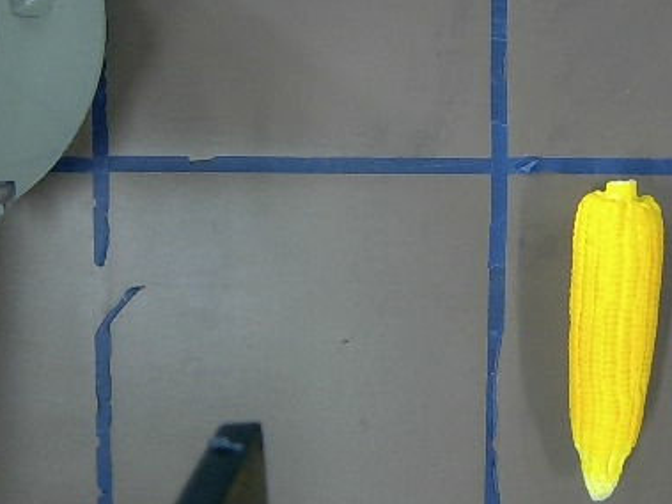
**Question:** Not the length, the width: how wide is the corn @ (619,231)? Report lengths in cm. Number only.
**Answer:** 4.7

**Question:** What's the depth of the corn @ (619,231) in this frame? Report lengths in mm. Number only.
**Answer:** 456

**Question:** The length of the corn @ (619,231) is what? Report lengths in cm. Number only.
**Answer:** 18.7

